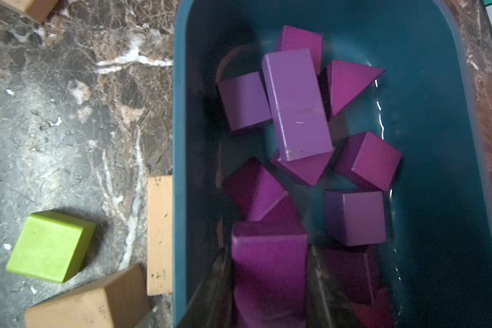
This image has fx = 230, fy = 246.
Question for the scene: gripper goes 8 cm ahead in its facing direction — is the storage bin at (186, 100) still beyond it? no
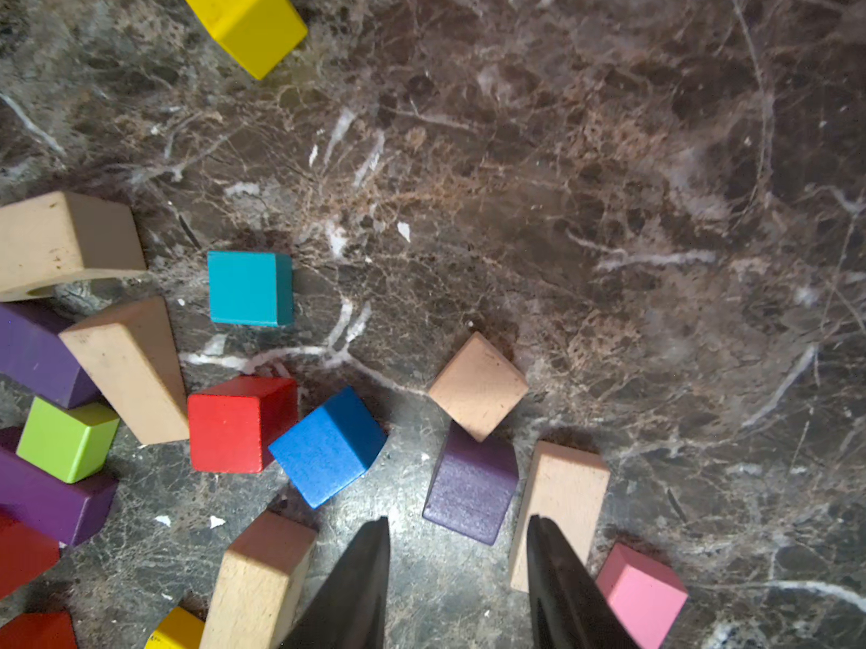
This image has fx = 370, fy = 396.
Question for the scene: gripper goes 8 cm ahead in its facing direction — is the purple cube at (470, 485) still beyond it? no
